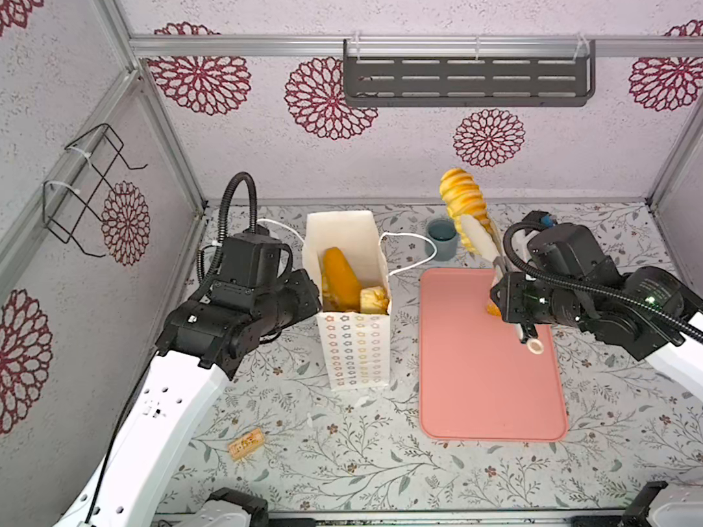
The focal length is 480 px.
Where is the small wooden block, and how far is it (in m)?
(250, 440), 0.847 m
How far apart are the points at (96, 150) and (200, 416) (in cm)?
57.9
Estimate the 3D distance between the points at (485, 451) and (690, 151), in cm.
83.4
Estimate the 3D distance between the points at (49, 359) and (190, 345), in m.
0.46
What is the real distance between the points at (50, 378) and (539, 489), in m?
0.81
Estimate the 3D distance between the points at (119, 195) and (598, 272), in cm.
89.3
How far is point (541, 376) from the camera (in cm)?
63.3
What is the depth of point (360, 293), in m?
0.81
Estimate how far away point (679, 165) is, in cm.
116.9
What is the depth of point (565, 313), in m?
0.54
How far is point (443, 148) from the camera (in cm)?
117.5
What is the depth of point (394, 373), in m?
0.95
